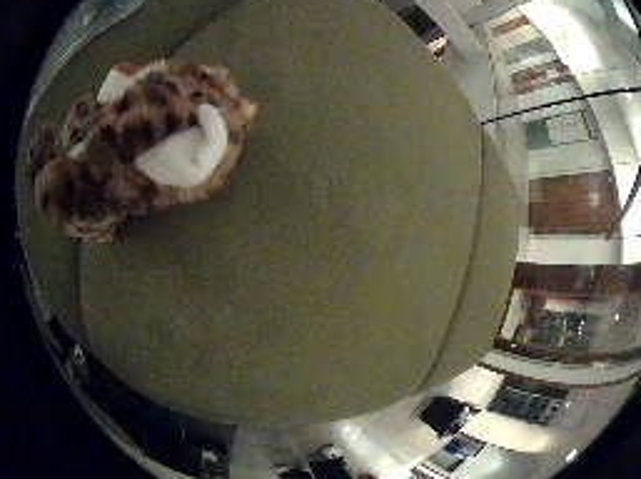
Prompt: Which is the more distant of the point at column 432, row 88 and the point at column 495, row 93?
Response: the point at column 495, row 93

Prompt: What's the distance to the point at column 357, row 243 from the camera position (m)?
Response: 0.196 metres

Prompt: Distance from the point at column 495, row 93 to the point at column 432, row 88 (m)?
Response: 3.505 metres

Prompt: What is the depth value of the point at column 230, row 335 (m)?
Response: 0.158 metres

Prompt: Which of these two is further from the camera: the point at column 230, row 338, the point at column 467, row 330?
Response: the point at column 467, row 330

